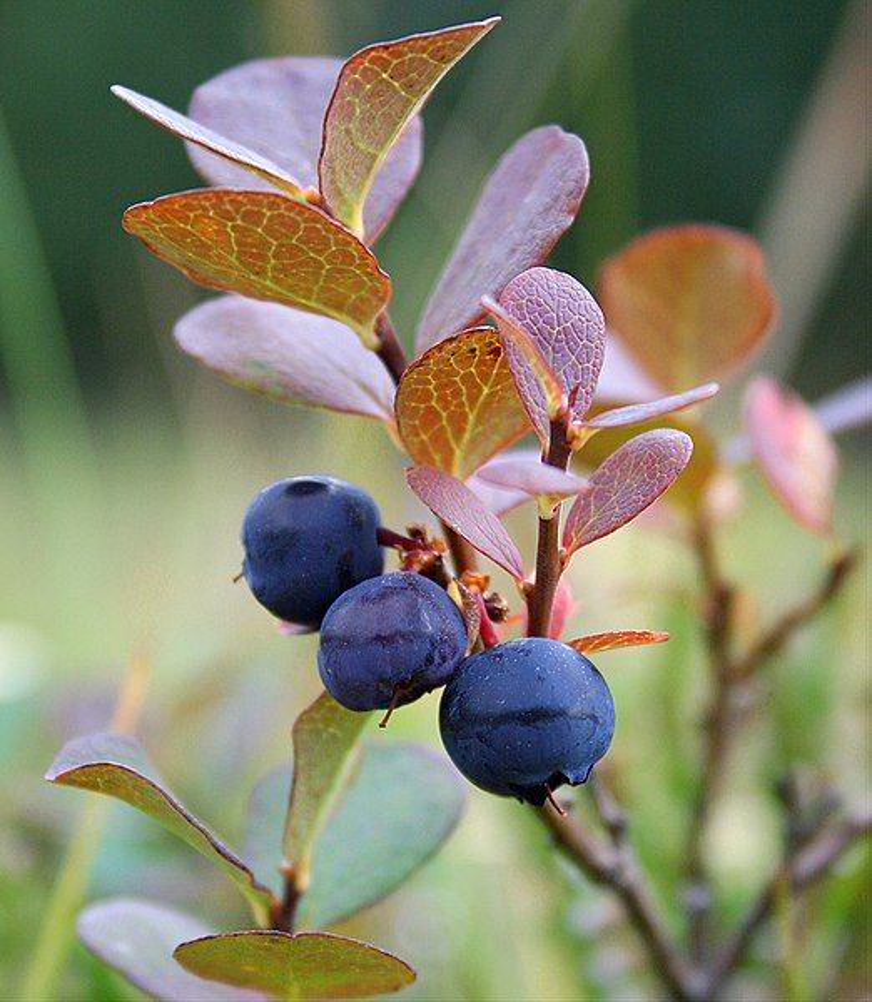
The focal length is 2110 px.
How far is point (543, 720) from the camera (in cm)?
9.9
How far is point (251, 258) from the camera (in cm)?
10.4
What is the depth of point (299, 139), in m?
0.12
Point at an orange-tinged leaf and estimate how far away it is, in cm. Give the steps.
Position in the image: (264, 253)
Edges: (127, 209), (388, 293)
Span in the image = √((388 − 127)² + (293 − 209)²) = 274 px
Physical span ≈ 1.3 cm
Depth = focal length × physical span ÷ span in the image = 2110 × 1.3 ÷ 274 = 10.0 cm
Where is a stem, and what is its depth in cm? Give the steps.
Position in the image: (548, 545)
Edges: (538, 635), (563, 420)
Span in the image = √((563 − 538)² + (635 − 420)²) = 216 px
Physical span ≈ 1.0 cm
Depth = focal length × physical span ÷ span in the image = 2110 × 1.0 ÷ 216 = 9.8 cm
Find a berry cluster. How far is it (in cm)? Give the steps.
Position in the image: (423, 643)
Edges: (246, 513), (587, 770)
Span in the image = √((587 − 246)² + (770 − 513)²) = 427 px
Physical span ≈ 2.0 cm
Depth = focal length × physical span ÷ span in the image = 2110 × 2.0 ÷ 427 = 9.9 cm
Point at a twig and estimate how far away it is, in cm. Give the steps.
Position in the image: (797, 882)
Edges: (707, 994), (862, 814)
Span in the image = √((862 − 707)² + (994 − 814)²) = 238 px
Physical span ≈ 1.7 cm
Depth = focal length × physical span ÷ span in the image = 2110 × 1.7 ÷ 238 = 15.1 cm
